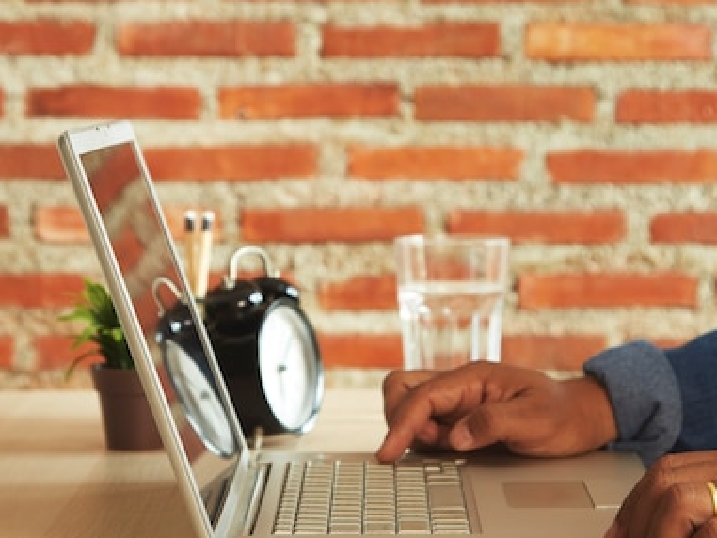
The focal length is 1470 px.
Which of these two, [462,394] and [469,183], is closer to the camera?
[462,394]

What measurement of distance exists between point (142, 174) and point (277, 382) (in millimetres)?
254

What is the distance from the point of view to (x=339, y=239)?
2008 millimetres

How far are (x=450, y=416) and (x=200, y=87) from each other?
919 millimetres

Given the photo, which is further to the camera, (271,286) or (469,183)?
(469,183)

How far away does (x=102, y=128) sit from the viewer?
104cm

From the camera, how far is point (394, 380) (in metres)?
1.23

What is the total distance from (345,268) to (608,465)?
0.89 meters

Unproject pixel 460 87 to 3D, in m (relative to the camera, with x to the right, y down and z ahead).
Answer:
(0.14, -0.25, 2.00)

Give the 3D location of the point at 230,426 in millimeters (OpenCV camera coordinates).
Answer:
(-103, 126, 1180)

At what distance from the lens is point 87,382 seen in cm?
204

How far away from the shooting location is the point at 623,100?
2.00 metres

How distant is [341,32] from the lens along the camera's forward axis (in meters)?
1.99

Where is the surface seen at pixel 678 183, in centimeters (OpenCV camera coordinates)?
(43, -12, 201)

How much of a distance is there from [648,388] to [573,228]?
78cm

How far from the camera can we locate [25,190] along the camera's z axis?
2.00 m

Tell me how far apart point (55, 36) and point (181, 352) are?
0.98 meters

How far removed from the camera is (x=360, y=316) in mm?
2022

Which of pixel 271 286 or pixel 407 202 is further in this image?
pixel 407 202

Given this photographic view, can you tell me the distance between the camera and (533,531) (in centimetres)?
95

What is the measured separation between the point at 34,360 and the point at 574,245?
763 millimetres
